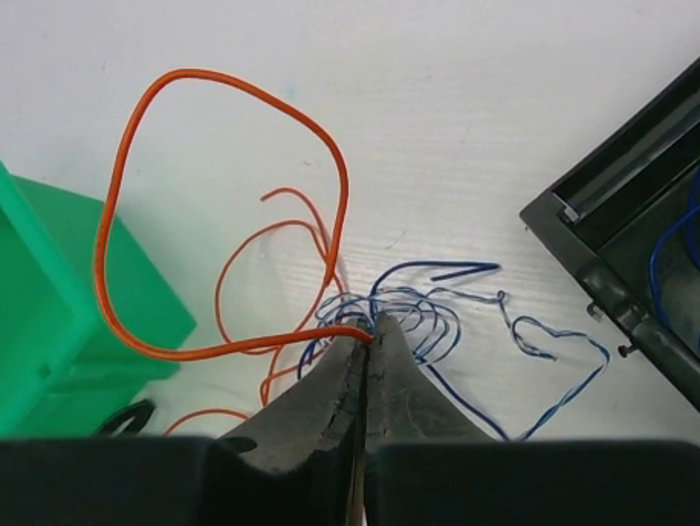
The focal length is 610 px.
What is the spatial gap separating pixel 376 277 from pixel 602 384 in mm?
108

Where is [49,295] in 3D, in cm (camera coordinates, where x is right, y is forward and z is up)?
(-17.7, 36.8, -1.9)

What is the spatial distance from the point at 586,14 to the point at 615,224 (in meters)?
0.099

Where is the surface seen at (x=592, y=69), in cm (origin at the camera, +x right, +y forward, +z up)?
(10.5, 25.3, 8.4)

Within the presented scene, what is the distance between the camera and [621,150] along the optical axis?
0.689 ft

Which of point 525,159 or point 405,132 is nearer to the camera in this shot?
point 525,159

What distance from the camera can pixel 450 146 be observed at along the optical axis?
276 mm

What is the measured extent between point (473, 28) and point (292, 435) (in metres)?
0.249

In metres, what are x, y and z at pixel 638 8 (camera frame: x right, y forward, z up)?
(0.124, 0.249, 0.110)

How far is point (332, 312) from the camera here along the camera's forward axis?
28.8 cm

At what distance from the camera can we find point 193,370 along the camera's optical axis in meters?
0.316

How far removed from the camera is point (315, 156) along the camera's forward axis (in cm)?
30.5

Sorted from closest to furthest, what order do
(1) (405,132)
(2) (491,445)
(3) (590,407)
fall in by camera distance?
1. (2) (491,445)
2. (3) (590,407)
3. (1) (405,132)

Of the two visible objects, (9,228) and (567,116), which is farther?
(9,228)

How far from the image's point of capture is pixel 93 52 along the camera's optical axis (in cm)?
38.3

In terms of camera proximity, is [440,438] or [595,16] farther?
[595,16]

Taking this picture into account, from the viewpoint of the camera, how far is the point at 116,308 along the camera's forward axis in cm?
28.1

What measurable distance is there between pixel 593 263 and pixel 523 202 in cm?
8.5

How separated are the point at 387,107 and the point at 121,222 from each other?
6.57 inches

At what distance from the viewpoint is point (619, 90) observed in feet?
0.810

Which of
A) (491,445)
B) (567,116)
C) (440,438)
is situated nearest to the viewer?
(491,445)

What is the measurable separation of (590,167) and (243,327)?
18.2cm

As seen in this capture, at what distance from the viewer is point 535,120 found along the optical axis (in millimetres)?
261
